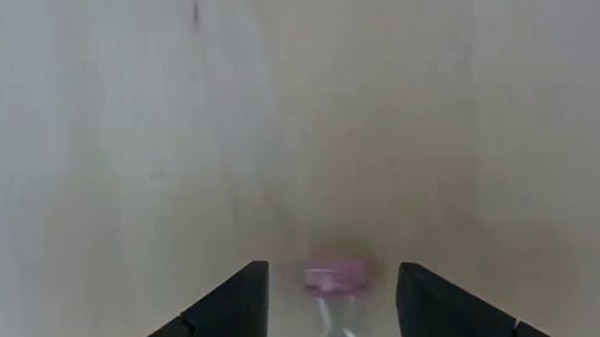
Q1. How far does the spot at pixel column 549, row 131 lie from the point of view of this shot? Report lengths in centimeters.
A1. 11.4

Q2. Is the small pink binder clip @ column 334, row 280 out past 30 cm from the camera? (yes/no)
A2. no

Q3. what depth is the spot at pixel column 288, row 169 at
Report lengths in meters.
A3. 0.120

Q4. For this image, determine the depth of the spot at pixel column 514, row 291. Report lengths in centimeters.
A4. 11.6

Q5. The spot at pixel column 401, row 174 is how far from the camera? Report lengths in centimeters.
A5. 11.8

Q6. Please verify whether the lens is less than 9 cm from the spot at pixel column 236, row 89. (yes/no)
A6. no

